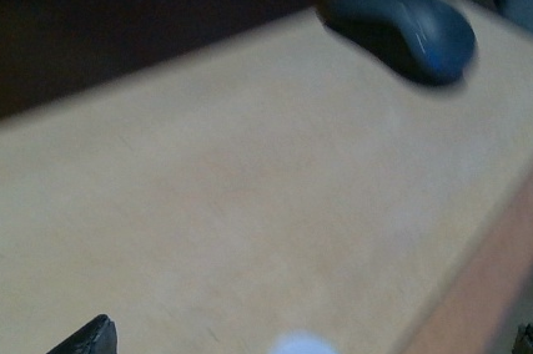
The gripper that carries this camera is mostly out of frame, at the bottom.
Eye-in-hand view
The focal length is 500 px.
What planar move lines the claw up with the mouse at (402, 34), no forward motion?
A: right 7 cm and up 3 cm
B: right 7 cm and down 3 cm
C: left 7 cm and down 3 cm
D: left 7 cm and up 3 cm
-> A
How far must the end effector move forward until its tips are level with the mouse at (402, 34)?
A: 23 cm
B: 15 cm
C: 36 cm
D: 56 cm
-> A
